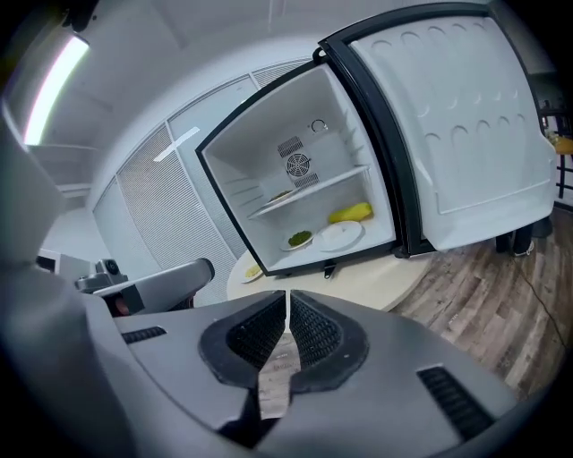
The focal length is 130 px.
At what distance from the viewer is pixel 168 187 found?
1.25 metres

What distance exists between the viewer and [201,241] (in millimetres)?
1403

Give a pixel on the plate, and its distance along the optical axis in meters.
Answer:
[253,268], 0.574 meters

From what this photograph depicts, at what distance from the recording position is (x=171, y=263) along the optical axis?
1488mm

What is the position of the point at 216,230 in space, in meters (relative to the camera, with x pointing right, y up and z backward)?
(-0.774, -0.048, -1.361)

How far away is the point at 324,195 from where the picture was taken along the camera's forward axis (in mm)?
482

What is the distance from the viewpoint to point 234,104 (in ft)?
3.65

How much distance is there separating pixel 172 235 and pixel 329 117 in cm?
194.9

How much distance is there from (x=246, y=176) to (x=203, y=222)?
118.3cm

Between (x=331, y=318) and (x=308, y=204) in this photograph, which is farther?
(x=308, y=204)

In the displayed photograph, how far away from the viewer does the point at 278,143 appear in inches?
17.54

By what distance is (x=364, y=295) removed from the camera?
0.24 m

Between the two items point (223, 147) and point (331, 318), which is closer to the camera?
point (331, 318)

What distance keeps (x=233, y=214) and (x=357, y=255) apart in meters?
0.35

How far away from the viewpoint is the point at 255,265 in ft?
1.95

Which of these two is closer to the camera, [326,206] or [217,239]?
[326,206]

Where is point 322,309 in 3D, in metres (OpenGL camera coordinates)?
(0.021, -0.051, -0.073)

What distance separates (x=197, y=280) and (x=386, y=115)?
318mm
